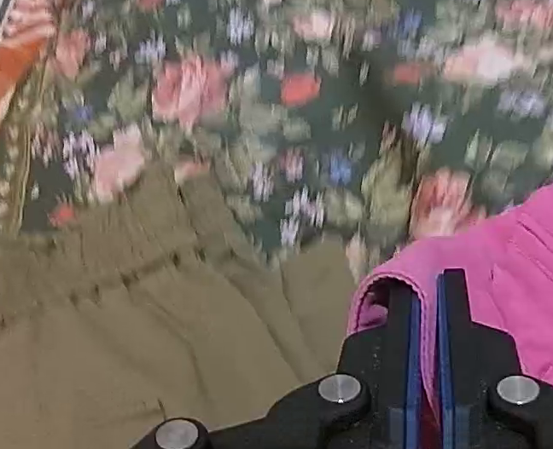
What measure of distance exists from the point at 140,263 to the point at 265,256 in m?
0.070

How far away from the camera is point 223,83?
1.168 ft

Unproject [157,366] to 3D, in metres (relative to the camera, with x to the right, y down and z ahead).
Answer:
(-0.052, 0.059, 0.212)

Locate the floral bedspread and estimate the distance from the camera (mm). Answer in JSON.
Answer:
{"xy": [360, 49], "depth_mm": 339}

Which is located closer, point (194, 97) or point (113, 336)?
point (113, 336)

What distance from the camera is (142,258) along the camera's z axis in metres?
0.241

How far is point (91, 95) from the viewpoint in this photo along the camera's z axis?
1.287 ft

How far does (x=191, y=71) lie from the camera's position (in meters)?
0.364

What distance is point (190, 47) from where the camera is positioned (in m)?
0.375

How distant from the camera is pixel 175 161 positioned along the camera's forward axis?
0.336 meters

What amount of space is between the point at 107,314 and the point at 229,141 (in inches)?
5.95

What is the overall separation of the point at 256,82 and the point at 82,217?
0.513ft

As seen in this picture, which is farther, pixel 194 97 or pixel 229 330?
pixel 194 97

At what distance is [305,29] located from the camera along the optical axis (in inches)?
15.00

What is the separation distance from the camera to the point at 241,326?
22.3cm

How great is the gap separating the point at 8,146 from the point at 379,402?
0.425 meters

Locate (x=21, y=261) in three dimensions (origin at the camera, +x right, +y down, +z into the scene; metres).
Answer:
(-0.138, 0.023, 0.256)
